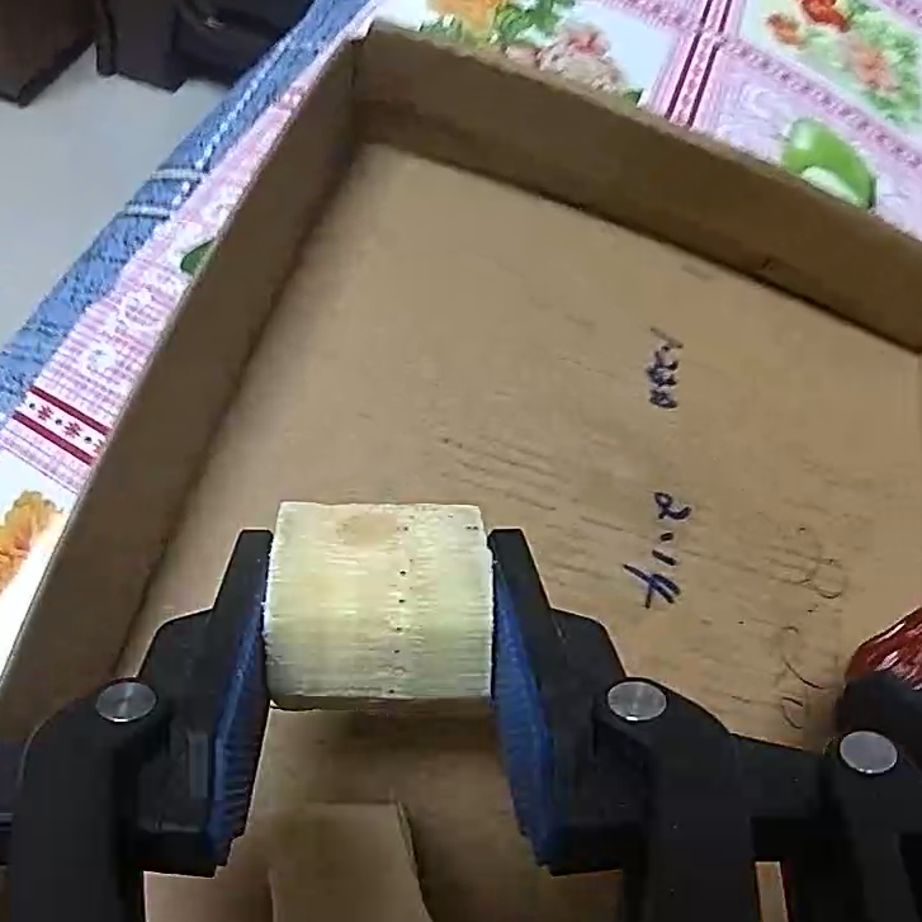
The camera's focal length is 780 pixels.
(1) What's the pale cut block at (378,609)'s width?
a: 0.01 m b: 0.03 m
Solution: b: 0.03 m
(2) Guess how far the pale cut block at (378,609) is from the lens.
a: 0.10 m b: 0.21 m
Solution: a: 0.10 m
(3) Please compute the straight-line distance between the pale cut block at (378,609) and the shallow brown cardboard tray at (441,294).
a: 0.46 m b: 0.28 m c: 0.18 m d: 0.11 m
Solution: d: 0.11 m
